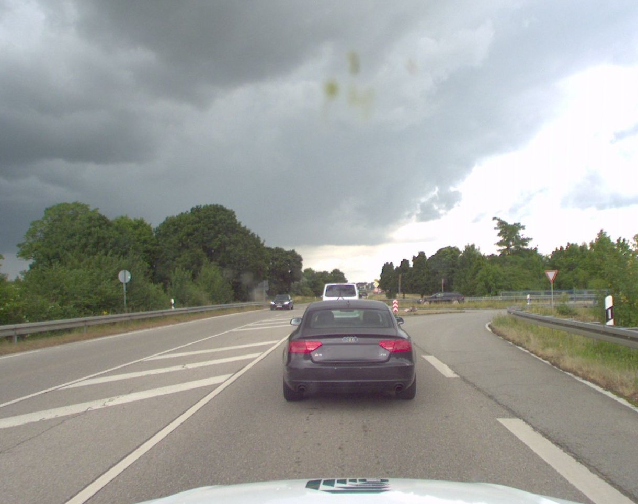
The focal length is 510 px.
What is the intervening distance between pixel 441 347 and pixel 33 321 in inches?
580

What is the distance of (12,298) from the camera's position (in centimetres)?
1670

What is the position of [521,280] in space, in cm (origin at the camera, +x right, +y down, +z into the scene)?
(2278, 320, 5587)

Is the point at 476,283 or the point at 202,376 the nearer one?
the point at 202,376

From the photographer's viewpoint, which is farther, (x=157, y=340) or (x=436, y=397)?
(x=157, y=340)

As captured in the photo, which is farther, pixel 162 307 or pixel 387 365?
pixel 162 307

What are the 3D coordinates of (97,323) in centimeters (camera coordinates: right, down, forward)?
(-861, 279, 2001)

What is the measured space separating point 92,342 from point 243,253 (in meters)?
39.7

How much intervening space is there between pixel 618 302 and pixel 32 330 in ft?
80.2

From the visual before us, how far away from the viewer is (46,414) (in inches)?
255

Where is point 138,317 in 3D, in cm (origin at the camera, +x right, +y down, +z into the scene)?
(-833, 305, 2376)

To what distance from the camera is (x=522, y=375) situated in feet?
27.8

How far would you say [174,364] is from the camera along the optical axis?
1102cm

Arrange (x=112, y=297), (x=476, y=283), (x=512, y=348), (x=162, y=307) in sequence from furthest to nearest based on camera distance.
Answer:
(x=476, y=283), (x=162, y=307), (x=112, y=297), (x=512, y=348)

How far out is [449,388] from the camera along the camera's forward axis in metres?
7.50

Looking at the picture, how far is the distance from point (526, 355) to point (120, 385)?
8.49 m

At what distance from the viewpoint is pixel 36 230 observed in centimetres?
6566

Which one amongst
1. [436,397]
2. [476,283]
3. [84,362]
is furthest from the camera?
[476,283]

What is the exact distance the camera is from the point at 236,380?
28.4 ft

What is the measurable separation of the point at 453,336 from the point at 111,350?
1043 cm

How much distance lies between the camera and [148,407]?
6864 mm

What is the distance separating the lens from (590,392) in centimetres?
688

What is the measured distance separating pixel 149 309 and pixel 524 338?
22.5 meters
